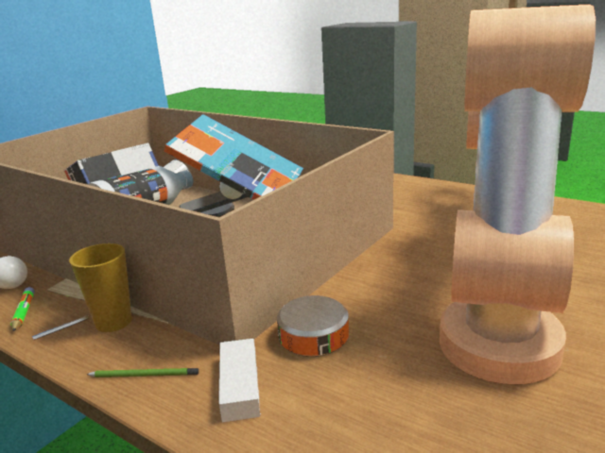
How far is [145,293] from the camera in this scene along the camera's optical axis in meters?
0.705

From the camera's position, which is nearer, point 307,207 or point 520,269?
point 520,269

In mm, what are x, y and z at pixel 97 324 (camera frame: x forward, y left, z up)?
(685, 261, -125)

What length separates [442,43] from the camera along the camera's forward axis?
2273mm

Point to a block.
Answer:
[238, 381]

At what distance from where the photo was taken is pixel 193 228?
1.951 feet

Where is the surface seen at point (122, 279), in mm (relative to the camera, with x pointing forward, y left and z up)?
(672, 225, -67)

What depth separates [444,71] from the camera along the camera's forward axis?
7.581 ft

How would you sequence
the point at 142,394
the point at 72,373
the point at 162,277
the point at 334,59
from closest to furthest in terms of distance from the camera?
the point at 142,394 → the point at 72,373 → the point at 162,277 → the point at 334,59

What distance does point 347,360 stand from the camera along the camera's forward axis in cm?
60.8

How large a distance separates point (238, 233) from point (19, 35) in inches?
35.71

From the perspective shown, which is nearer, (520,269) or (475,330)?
(520,269)

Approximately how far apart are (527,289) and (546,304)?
0.027 metres

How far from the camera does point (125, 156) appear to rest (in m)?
1.003

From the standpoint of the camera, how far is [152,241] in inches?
25.61

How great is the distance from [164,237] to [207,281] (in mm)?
75

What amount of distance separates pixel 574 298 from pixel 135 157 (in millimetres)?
775

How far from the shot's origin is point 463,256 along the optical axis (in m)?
0.530
